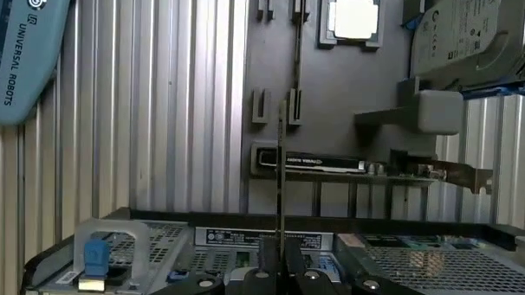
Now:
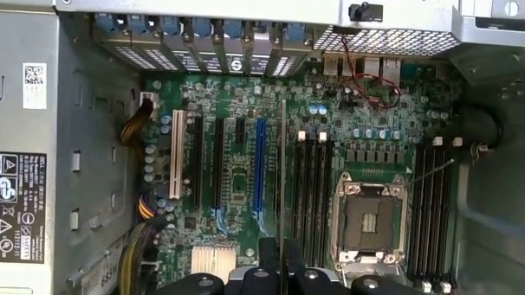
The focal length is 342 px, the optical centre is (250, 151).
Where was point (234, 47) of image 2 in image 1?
hidden
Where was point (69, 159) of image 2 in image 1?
out of view
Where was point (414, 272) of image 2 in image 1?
out of view
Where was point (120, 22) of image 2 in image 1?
hidden
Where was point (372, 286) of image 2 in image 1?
on the gripper
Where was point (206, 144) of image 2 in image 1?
out of view
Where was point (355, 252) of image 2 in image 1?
out of view
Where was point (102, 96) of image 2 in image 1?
out of view
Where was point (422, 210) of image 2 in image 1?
out of view
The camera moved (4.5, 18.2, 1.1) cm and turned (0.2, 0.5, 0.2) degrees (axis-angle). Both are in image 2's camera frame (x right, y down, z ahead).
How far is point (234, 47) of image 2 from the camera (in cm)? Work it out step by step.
Match in image 1: hidden, so can't triangulate
Estimated depth ≈ 24.5 cm
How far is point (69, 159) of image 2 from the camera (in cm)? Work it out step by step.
Match in image 1: out of view, so can't triangulate
Estimated depth ≈ 21.2 cm
